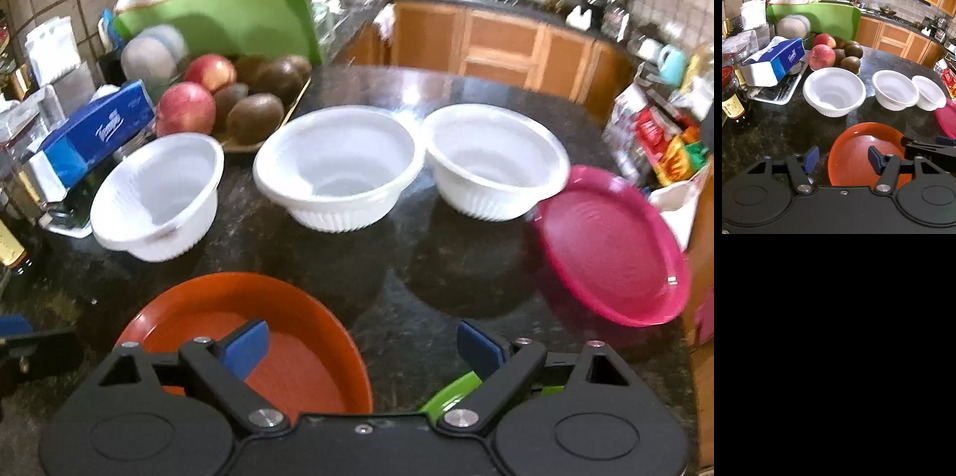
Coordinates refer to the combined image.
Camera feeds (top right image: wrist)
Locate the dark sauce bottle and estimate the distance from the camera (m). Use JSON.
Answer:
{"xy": [731, 100], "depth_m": 0.205}

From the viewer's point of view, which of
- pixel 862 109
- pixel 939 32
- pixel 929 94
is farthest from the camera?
pixel 939 32

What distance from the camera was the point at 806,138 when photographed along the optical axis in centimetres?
27.6

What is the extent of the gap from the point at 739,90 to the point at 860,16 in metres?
0.496

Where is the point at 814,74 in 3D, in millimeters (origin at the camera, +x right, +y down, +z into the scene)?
(-57, -97, 294)

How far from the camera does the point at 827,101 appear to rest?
1.090 feet

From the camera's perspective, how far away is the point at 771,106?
1.021ft

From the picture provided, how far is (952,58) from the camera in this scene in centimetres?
142.3

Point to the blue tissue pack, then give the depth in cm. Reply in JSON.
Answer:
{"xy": [781, 57], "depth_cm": 26.5}

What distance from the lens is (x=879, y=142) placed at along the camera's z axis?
0.939ft

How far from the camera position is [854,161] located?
255mm

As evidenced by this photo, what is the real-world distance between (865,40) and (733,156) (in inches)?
105.53

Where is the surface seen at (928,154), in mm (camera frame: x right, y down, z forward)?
(112, 47, 137)

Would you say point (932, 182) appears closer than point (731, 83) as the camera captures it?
Yes

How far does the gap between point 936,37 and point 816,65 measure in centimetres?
281.4

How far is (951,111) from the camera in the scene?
1.294 feet

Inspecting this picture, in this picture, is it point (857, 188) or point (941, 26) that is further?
point (941, 26)

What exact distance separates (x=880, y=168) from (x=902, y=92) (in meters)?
0.324

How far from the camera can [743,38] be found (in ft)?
0.764
